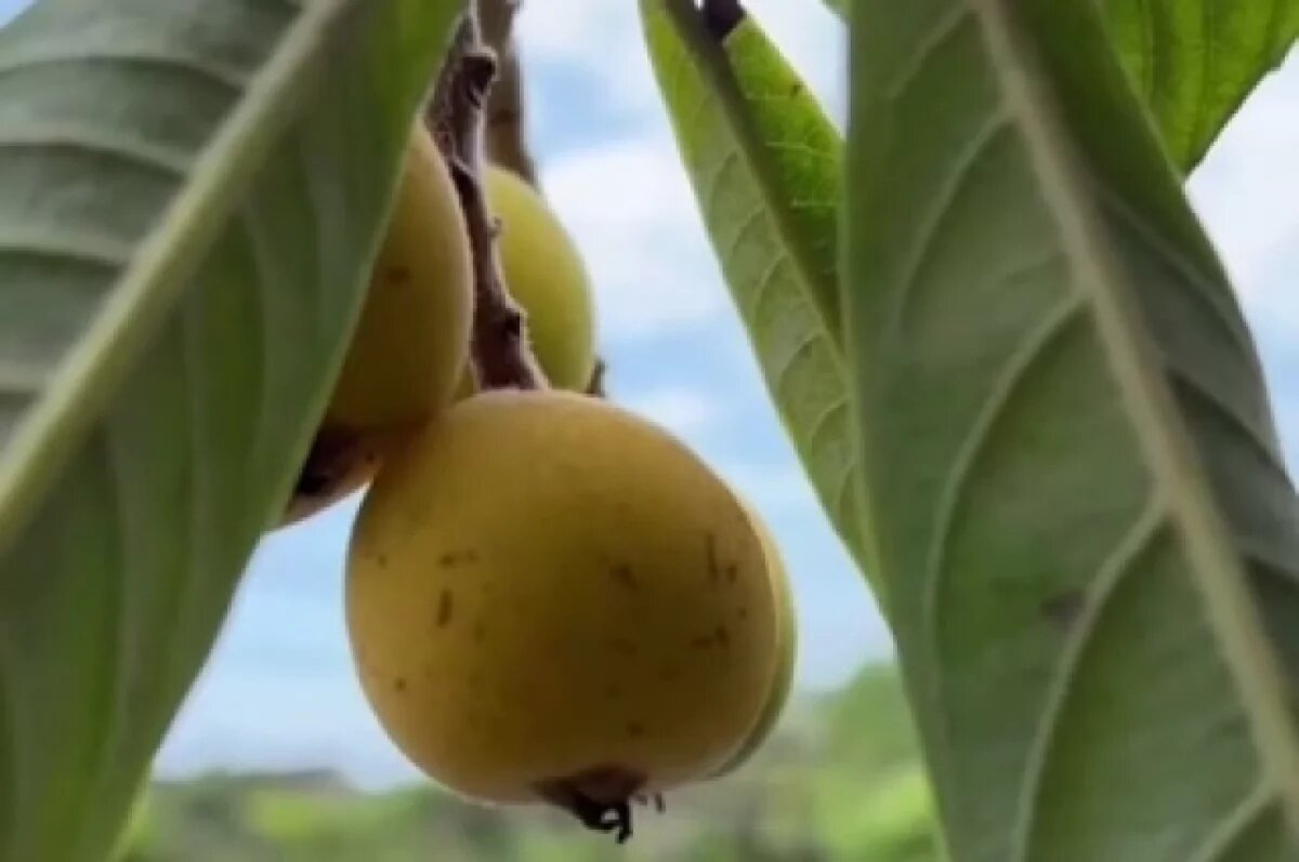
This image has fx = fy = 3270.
Prompt: Any idea how wide the yellow fruit seen at (558, 605) is?
Response: 0.038 meters

Prompt: How long is the fruit calyx seen at (599, 797) at its longest point?
Response: 0.011 meters

